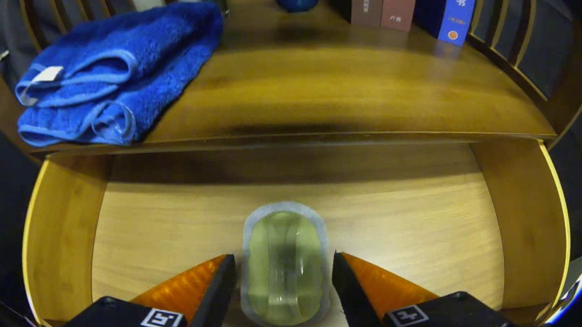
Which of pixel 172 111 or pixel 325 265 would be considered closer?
pixel 172 111

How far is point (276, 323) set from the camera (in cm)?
14.6

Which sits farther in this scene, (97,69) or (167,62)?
(167,62)

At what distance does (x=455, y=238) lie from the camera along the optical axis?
19.7 cm

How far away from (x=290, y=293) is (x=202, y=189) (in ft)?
0.500

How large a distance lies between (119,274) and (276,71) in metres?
0.288

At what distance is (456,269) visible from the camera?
0.584 feet

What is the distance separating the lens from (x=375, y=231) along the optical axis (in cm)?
21.0

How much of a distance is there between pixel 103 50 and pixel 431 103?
8.92 inches

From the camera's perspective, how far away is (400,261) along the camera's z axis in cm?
19.1

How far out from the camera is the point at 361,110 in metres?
0.136

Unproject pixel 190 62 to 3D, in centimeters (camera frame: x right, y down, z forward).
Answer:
(-7.8, -9.1, 15.9)

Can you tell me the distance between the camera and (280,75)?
0.160m

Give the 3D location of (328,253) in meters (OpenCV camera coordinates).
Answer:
(0.033, 0.089, 0.192)

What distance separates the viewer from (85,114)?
4.25 inches

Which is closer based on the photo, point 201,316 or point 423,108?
point 201,316

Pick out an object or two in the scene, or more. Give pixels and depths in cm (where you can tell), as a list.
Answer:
- wrapper (285, 266): 16.8 cm
- drawer (66, 234)
- folded blue towel (117, 73): 10.9 cm
- bench (321, 95): 14.5 cm

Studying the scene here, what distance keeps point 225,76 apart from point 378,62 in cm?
12.2
